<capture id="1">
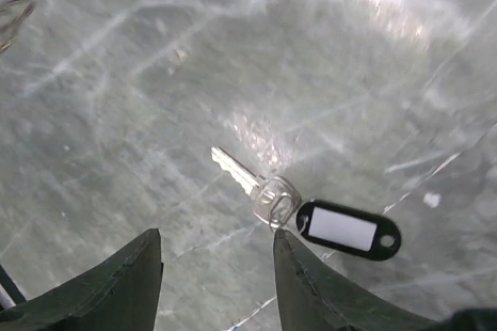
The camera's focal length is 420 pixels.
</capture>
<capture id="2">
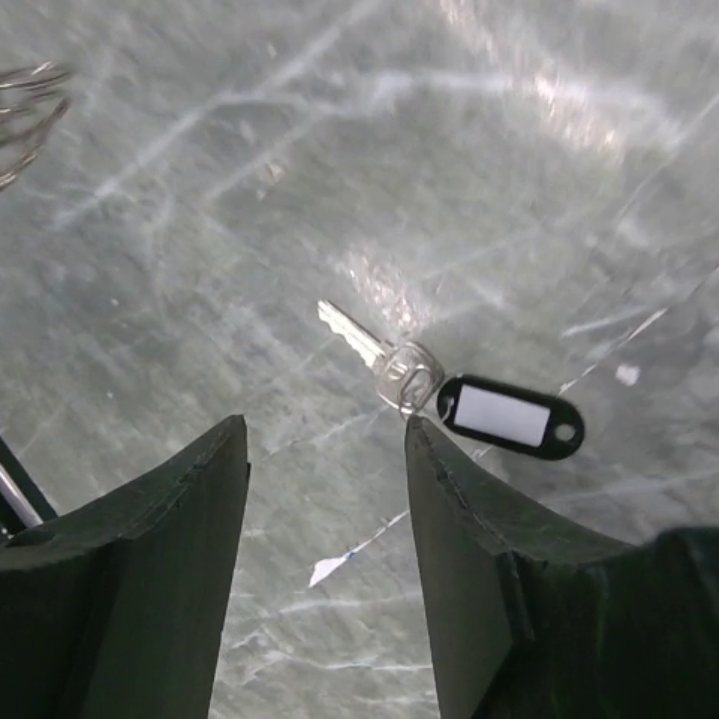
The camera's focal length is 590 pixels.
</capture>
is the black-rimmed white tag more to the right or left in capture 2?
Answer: Right
